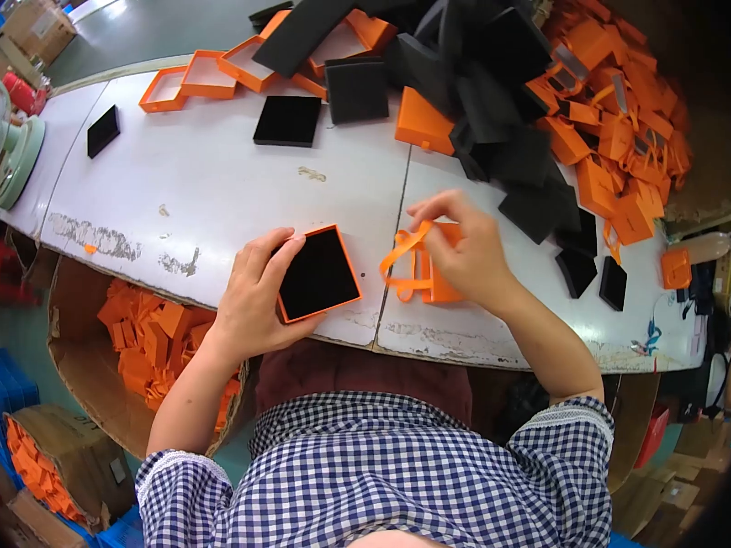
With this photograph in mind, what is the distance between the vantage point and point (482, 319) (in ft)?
1.163

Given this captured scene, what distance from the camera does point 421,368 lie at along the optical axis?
42.2cm

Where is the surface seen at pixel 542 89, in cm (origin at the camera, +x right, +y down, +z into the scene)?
(32.7, -32.6, 34.8)

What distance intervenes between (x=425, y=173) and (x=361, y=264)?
15.9cm

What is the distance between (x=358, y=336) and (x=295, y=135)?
29.9 cm

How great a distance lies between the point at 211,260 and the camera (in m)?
0.318

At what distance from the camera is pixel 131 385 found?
61.1cm

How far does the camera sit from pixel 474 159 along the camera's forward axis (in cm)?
32.7

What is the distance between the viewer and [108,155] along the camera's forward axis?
30.2cm

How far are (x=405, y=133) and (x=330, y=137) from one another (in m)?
0.103

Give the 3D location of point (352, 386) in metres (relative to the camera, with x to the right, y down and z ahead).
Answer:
(-0.016, 0.157, 0.372)

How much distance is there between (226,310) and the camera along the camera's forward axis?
10.81 inches

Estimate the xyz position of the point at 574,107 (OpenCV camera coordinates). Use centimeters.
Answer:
(37.8, -28.8, 32.8)

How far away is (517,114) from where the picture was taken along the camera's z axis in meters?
0.298

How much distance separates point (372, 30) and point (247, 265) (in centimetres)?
38.4

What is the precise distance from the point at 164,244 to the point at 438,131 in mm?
408

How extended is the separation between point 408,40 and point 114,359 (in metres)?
1.260

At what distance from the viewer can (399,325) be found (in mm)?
338
